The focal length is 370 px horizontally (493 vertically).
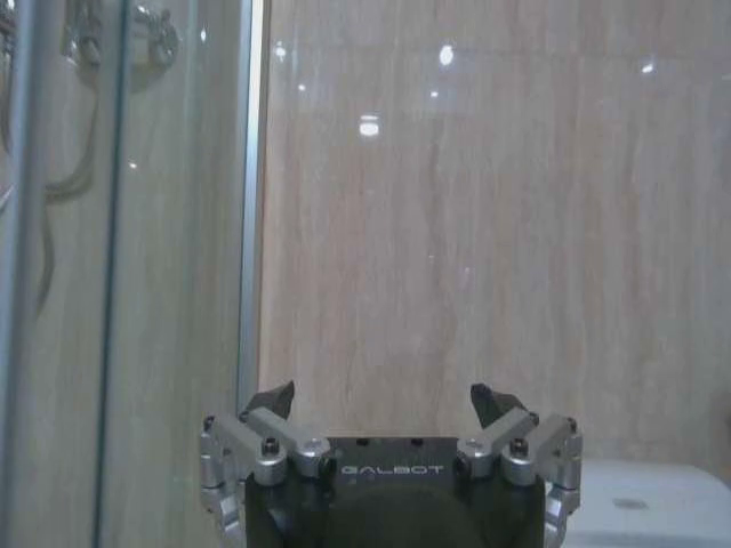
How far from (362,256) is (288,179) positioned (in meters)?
0.19

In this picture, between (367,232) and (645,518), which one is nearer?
(645,518)

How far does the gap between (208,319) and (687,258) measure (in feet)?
2.87

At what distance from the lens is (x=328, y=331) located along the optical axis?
28.25 inches

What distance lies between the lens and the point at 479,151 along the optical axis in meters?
0.73

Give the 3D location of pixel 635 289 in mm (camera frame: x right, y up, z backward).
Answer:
(502, -10, -697)

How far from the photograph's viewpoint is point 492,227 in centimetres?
71.3

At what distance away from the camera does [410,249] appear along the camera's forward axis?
0.72 meters

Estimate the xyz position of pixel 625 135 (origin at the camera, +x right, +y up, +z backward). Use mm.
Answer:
(498, 215, -718)

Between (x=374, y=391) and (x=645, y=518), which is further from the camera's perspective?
(x=374, y=391)

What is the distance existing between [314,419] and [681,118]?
836 mm

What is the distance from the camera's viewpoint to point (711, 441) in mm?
678

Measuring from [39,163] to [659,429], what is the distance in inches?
44.92

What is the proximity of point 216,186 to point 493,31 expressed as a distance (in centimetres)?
58.6

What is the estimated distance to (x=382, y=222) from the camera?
2.380 ft

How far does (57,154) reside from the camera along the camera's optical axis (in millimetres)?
617

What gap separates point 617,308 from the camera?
0.70m

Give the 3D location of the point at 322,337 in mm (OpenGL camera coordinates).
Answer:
(-91, -80, -717)

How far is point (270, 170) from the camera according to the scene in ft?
2.44

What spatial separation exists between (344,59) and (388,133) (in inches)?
6.00

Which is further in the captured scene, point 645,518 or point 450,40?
point 450,40
